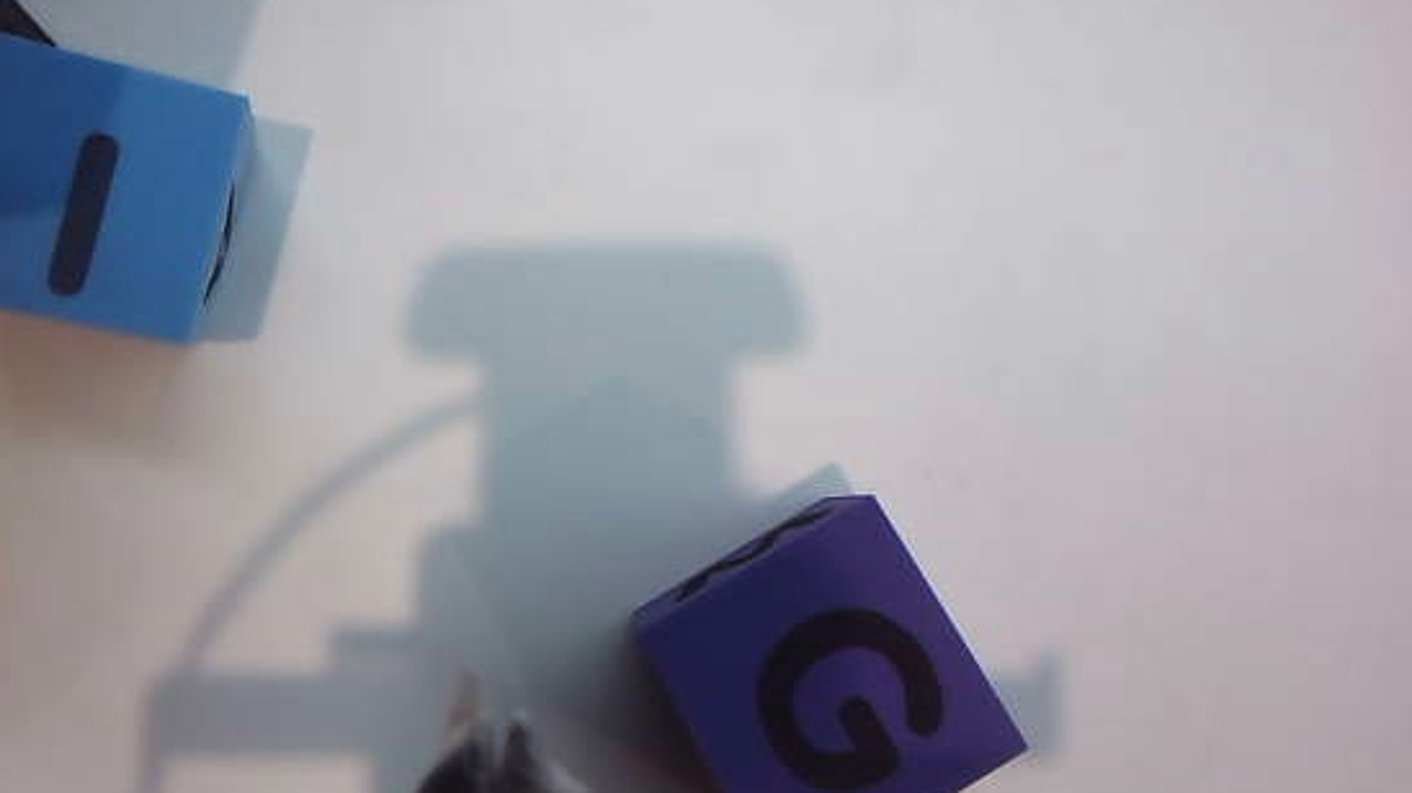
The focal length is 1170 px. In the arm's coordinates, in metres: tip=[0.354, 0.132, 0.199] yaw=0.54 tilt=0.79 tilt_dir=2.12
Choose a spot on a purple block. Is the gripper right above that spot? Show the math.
Purple block: pixel (836, 704)
Spot straight below the gripper: (578, 637)
Error right in the image ≈ 0.047 m
Error up in the image ≈ -0.009 m
Image right, in the arm's axes = (cos(yaw), sin(yaw)) = (cos(0.54), sin(0.54)) = (0.858, 0.514)
Image up, in the arm's axes = (-sin(yaw), cos(yaw)) = (-0.514, 0.858)
Move = error right × image right + error up × image up = 0.047 × (0.858, 0.514) + (-0.009) × (-0.514, 0.858) = (0.045, 0.016) m
New position = tip + move = (0.354, 0.132) + (0.045, 0.016) = (0.399, 0.148) m
Distance to move = √(0.045² + 0.016²) = 0.048 m
Lined up (within 0.02 m)? 0.048 ≥ 0.02, so no
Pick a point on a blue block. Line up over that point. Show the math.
Blue block: pixel (86, 176)
Spot straight below the gripper: (578, 637)
Error right in the image ≈ -0.093 m
Error up in the image ≈ 0.085 m
Image right, in the arm's axes = (cos(yaw), sin(yaw)) = (cos(0.54), sin(0.54)) = (0.858, 0.514)
Image up, in the arm's axes = (-sin(yaw), cos(yaw)) = (-0.514, 0.858)
Move = error right × image right + error up × image up = -0.093 × (0.858, 0.514) + 0.085 × (-0.514, 0.858) = (-0.123, 0.025) m
New position = tip + move = (0.354, 0.132) + (-0.123, 0.025) = (0.231, 0.157) m
Distance to move = √((-0.123)² + 0.025²) = 0.126 m
Lined up to begin with (within 0.02 m)? 0.126 ≥ 0.02, so no
